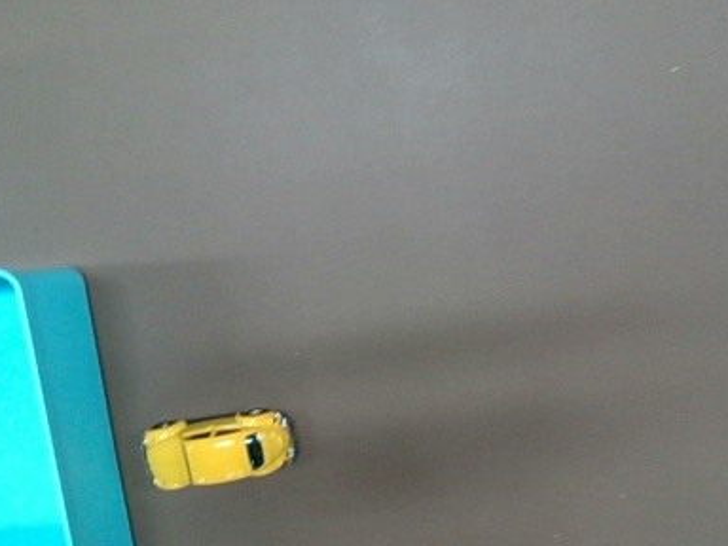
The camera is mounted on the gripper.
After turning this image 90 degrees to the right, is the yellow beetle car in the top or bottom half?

Top

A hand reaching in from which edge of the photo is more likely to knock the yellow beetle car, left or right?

Left

